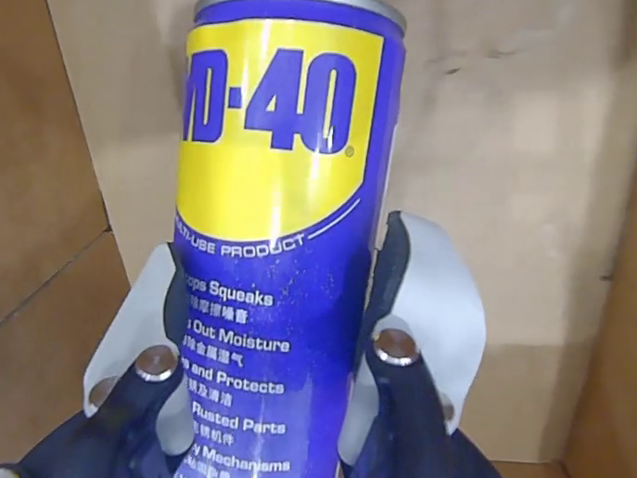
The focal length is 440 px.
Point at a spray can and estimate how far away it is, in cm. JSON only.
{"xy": [293, 57], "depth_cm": 9.7}
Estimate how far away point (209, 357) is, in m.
0.110
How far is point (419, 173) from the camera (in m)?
0.172
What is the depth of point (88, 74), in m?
0.181
